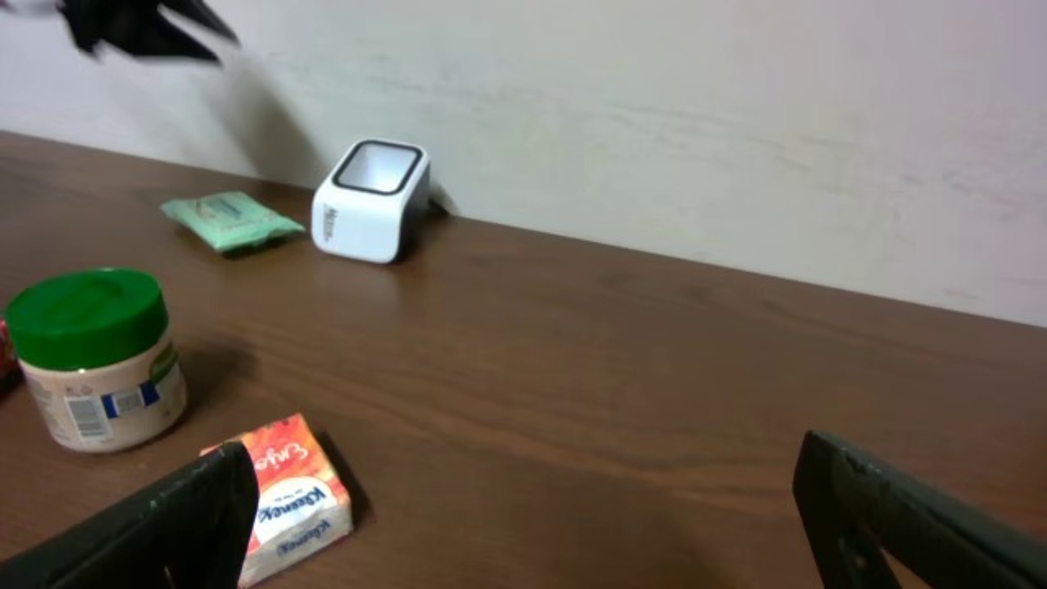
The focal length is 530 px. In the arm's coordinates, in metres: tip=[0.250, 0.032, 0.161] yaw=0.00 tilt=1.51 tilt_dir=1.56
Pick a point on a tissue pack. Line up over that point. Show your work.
Tissue pack: at (288, 490)
Where the gripper would land: below the picture
Gap right in the picture ≈ -0.095 m
Gap up in the picture ≈ 0.104 m
Picture right, in the arm's axes = (cos(yaw), sin(yaw)) = (cos(0.00), sin(0.00)) = (1.000, 0.000)
Picture up, in the arm's axes = (-sin(yaw), cos(yaw)) = (0.000, 1.000)
Move = gap right × picture right + gap up × picture up = -0.095 × (1.000, 0.000) + 0.104 × (0.000, 1.000) = (-0.095, 0.104) m
Target = tip + move = (0.250, 0.032) + (-0.095, 0.104) = (0.155, 0.136) m
Distance to move = √((-0.095)² + 0.104²) = 0.141 m
Lined up before moving (within 0.02 m)? 0.141 ≥ 0.02, so no
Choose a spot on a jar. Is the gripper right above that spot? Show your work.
Jar: at (90, 360)
Where the gripper would land: below the picture
Gap right in the picture ≈ -0.200 m
Gap up in the picture ≈ 0.140 m
Picture right, in the arm's axes = (cos(yaw), sin(yaw)) = (cos(0.00), sin(0.00)) = (1.000, 0.000)
Picture up, in the arm's axes = (-sin(yaw), cos(yaw)) = (0.000, 1.000)
Move = gap right × picture right + gap up × picture up = -0.200 × (1.000, 0.000) + 0.140 × (0.000, 1.000) = (-0.200, 0.140) m
Target = tip + move = (0.250, 0.032) + (-0.200, 0.140) = (0.050, 0.172) m
Distance to move = √((-0.200)² + 0.140²) = 0.244 m
Lined up (within 0.02 m)? 0.244 ≥ 0.02, so no
